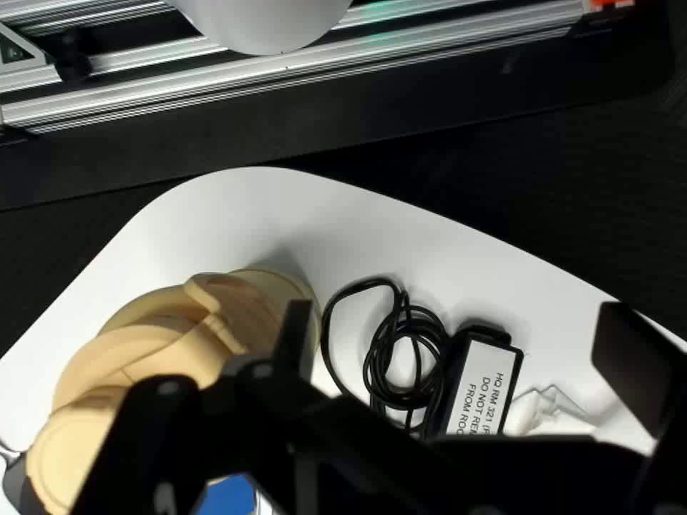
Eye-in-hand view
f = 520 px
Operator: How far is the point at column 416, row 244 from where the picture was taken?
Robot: 422 mm
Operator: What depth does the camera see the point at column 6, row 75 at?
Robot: 429 mm
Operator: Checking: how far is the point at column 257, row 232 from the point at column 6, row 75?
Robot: 239 mm
